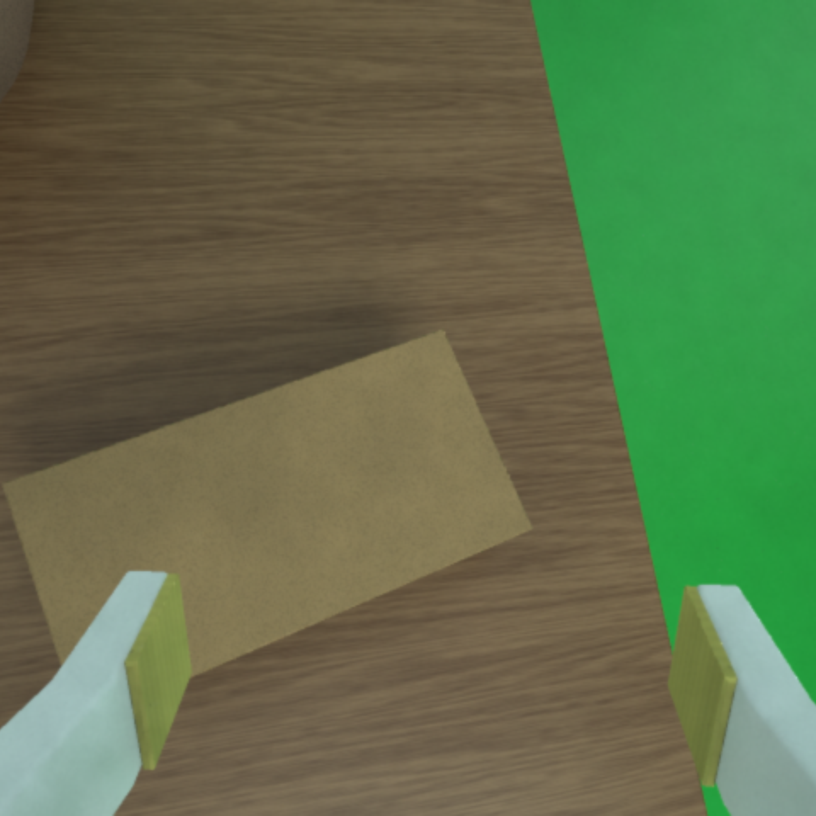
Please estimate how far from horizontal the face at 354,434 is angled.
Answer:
0°.
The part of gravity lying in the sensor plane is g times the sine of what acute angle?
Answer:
19°.
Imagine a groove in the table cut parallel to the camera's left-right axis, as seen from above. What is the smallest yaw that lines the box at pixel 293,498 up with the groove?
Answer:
23°.
